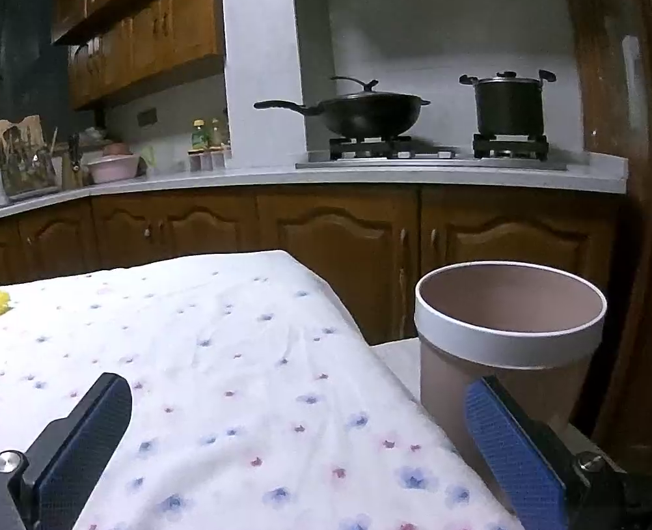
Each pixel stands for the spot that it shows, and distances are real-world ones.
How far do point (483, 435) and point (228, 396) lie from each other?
218 millimetres

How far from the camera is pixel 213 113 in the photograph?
1745mm

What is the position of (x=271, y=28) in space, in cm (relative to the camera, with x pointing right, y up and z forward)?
(-18.2, 84.3, 124.2)

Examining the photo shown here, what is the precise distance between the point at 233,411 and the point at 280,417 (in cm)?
3.3

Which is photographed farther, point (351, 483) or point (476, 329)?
point (476, 329)

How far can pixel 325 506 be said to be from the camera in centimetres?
17.6

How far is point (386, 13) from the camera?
128.3 centimetres

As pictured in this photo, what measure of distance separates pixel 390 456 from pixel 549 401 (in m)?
0.192

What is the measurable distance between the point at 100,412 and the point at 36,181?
80.81 inches

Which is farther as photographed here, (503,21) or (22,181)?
(22,181)

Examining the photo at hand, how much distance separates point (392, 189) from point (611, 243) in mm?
521

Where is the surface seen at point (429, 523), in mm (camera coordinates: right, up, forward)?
(51, -123, 158)

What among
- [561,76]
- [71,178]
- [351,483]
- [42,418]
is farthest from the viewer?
[71,178]

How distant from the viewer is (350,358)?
1.059 feet

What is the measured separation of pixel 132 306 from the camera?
456 mm

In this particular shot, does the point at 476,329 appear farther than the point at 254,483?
Yes

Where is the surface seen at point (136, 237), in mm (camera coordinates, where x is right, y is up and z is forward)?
(-708, 101, 1384)

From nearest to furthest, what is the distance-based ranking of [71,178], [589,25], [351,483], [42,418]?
1. [351,483]
2. [42,418]
3. [589,25]
4. [71,178]

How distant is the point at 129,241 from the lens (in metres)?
1.407

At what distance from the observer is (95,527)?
148 millimetres

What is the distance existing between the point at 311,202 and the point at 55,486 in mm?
983

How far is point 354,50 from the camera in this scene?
4.558ft

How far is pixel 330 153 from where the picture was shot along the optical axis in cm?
119.5
